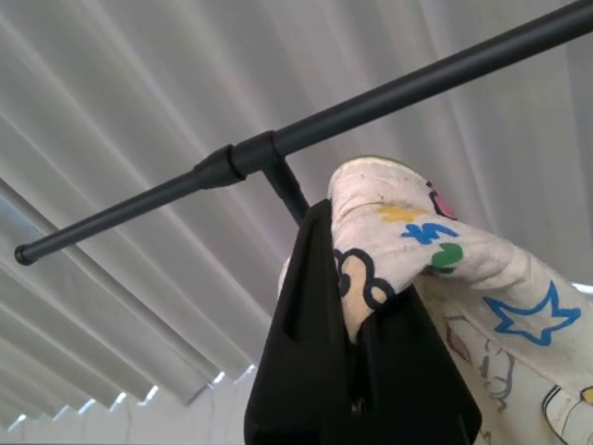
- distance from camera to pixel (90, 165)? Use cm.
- about 108.8 cm
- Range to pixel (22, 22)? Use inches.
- about 34.3 in
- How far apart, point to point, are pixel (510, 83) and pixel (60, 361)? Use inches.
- about 74.0 in
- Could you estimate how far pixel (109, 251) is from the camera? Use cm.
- about 128.8 cm
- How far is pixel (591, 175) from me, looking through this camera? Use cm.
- about 102.2 cm
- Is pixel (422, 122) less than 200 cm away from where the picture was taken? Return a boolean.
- true
